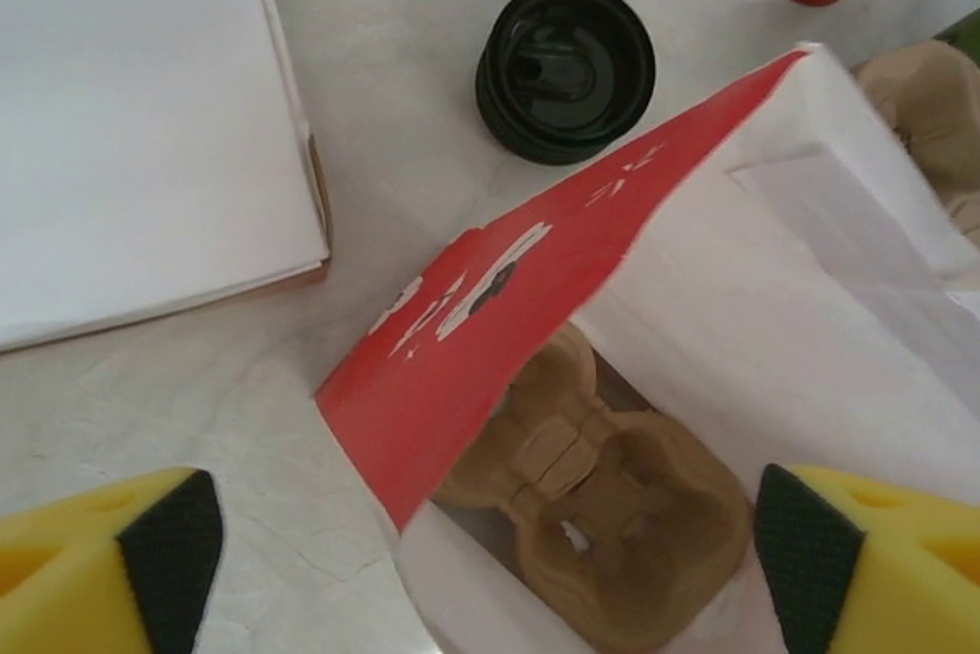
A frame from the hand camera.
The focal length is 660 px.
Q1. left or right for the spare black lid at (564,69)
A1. right

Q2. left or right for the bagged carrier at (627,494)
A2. right

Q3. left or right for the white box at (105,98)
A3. left

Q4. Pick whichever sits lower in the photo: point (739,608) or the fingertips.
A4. point (739,608)

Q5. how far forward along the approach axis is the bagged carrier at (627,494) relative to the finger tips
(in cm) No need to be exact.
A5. around 19 cm

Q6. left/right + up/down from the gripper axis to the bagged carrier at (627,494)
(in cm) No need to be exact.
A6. right: 8 cm, down: 20 cm

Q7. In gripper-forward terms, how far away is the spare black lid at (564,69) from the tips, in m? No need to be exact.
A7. around 0.29 m

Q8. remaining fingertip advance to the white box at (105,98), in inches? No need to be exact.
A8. around 8 in

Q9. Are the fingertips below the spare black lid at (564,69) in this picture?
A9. yes

